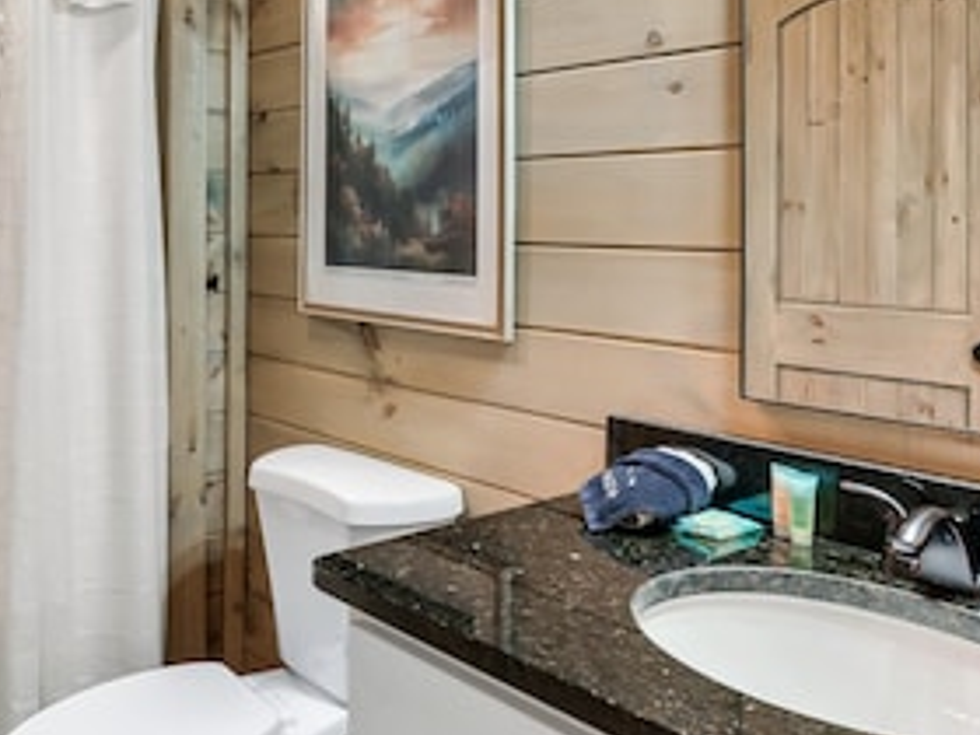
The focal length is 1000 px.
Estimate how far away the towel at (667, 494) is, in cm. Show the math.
Edges: (578, 500), (736, 473)
Actual size ≈ 19.2 cm
Size in pixels = √((736 − 578)² + (500 − 473)²) = 160 px
Distance from the camera = focal length × actual size ÷ size in pixels = 1000 × 19.2 ÷ 160 = 120.0 cm
